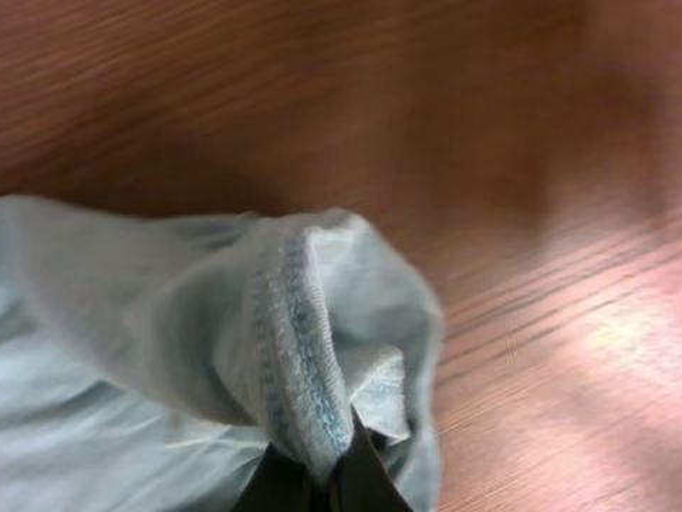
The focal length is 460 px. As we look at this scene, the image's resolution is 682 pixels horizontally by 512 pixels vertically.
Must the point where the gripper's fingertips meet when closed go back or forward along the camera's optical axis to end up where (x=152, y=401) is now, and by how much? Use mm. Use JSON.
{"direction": "forward", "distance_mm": 94}

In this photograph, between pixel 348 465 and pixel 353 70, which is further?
pixel 353 70

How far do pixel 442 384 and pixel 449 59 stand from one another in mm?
166

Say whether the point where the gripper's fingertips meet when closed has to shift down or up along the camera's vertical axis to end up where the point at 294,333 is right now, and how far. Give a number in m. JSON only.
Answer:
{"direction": "up", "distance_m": 0.020}

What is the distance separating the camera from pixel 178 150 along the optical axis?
20.8cm

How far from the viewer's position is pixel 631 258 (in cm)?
26.2

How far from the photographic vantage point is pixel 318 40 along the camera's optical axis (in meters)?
0.217

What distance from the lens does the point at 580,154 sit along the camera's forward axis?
0.821ft

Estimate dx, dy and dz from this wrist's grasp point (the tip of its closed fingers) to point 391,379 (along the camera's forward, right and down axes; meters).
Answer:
(0.129, 0.028, 0.026)

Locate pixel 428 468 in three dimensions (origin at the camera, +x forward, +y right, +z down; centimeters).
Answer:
(24.3, 4.6, 11.2)

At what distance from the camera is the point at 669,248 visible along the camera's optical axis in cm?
26.6

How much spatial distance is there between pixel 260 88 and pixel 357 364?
0.442 ft

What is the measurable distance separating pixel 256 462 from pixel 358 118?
173 millimetres

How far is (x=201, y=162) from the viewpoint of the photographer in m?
0.210

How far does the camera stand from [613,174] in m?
0.255

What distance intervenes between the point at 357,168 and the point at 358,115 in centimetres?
2.5

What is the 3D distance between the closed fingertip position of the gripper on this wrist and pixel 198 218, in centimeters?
14.0

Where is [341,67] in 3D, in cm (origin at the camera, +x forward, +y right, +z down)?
(22.0, 0.0, -9.0)

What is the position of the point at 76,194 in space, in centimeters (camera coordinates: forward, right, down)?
(20.0, -11.8, -2.7)

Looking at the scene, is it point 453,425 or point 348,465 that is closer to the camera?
point 348,465

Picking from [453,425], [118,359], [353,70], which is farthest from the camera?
[453,425]

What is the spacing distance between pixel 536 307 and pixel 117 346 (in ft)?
0.683

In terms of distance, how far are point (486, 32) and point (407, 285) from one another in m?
0.134

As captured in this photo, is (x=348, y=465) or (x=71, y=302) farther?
(x=71, y=302)

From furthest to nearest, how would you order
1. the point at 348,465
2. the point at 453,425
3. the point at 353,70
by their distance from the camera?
1. the point at 453,425
2. the point at 353,70
3. the point at 348,465

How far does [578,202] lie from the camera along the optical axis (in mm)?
252

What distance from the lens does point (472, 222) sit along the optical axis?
240 millimetres
